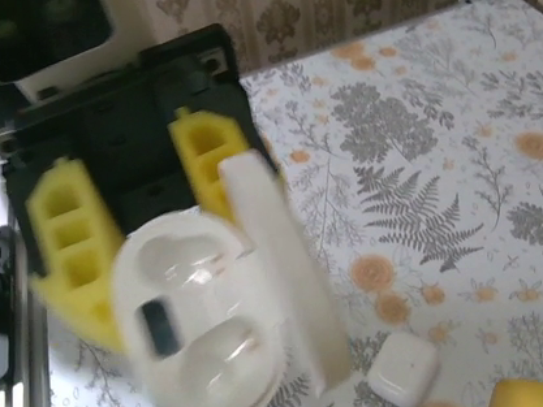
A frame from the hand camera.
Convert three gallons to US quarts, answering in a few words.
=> 12 US quarts
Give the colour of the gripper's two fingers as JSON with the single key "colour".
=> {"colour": "yellow"}
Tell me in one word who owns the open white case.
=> Unknown
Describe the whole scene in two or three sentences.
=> A gripper with two yellow fingers on a black base is at the left, with an open white case in front of it. Below is a pale surface printed with grey plants and orange flowers, with a small white rounded object resting on it. Patterned brown wallpaper shows at the top, and part of something yellow is in the bottom right corner.
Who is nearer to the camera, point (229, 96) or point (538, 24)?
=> point (229, 96)
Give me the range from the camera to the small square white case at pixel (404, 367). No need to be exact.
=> about 409 millimeters
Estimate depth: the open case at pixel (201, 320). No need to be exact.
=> about 130 millimeters
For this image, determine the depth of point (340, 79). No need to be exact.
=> about 686 millimeters
